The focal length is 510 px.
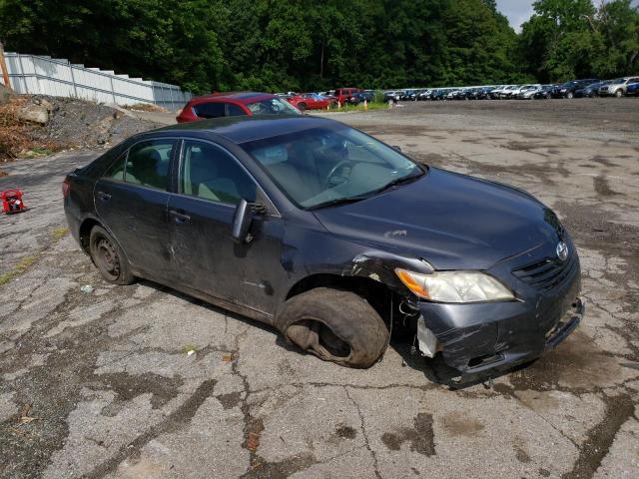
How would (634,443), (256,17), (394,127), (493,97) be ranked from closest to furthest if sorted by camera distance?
(634,443) → (394,127) → (493,97) → (256,17)

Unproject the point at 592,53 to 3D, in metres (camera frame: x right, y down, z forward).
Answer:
(34.51, -23.54, 64.31)

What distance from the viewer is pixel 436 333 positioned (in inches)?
111

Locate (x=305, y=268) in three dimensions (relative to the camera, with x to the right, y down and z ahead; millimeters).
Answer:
(-92, 188, 3244)

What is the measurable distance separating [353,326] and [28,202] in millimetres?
8245

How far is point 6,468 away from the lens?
2754mm

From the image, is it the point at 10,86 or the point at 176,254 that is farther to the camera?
the point at 10,86

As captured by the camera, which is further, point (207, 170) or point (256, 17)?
point (256, 17)

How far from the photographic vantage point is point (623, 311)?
3.94m

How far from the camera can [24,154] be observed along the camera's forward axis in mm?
15055

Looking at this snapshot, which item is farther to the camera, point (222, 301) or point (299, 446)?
point (222, 301)

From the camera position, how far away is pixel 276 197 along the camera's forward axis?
3428 millimetres

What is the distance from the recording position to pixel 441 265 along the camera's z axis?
281cm

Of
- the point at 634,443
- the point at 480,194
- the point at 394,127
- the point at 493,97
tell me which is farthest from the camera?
the point at 493,97

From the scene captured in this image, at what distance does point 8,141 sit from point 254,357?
1491 centimetres

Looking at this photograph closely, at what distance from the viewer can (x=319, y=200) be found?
3.48 metres

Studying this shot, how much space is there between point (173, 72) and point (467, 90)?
29547 mm

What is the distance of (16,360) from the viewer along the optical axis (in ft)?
12.6

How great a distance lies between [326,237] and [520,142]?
11556 millimetres

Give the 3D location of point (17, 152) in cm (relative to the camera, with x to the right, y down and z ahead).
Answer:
(-900, -260, 1516)

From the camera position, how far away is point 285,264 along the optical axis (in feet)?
11.0

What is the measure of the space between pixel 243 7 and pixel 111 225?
7697cm

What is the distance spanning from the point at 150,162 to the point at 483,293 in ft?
9.83
